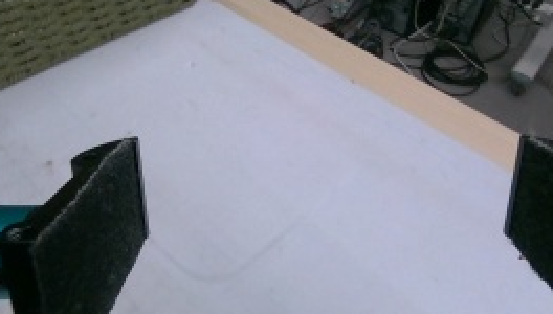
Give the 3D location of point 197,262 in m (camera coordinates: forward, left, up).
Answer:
(0.284, 0.049, -0.065)

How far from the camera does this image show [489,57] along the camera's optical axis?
1.62 m

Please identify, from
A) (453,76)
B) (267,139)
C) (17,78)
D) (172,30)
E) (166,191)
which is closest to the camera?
(166,191)

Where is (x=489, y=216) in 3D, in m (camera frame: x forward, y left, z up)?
(0.320, -0.149, -0.042)

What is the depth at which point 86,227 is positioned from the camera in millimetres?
73

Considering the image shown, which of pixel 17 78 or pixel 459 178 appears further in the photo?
pixel 17 78

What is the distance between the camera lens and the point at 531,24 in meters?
1.79

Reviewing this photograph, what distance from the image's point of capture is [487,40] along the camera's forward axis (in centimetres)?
168.6

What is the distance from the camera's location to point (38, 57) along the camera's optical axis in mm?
392

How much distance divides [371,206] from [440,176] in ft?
0.21

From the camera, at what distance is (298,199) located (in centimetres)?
32.1

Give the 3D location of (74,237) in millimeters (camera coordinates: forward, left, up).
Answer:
(70, 31, -12)

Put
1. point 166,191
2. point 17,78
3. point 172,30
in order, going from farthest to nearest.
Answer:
point 172,30 > point 17,78 > point 166,191

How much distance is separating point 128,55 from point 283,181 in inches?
8.12

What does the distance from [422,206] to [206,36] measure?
10.56 inches

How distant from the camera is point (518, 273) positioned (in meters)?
0.29

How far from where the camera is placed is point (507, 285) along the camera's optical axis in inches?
11.18

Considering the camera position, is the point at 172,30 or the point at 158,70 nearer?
the point at 158,70

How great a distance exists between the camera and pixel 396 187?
33.3cm

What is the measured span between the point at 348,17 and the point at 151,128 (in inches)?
56.60

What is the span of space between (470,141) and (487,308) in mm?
152

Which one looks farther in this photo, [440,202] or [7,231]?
[440,202]

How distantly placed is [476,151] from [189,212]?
23.0cm
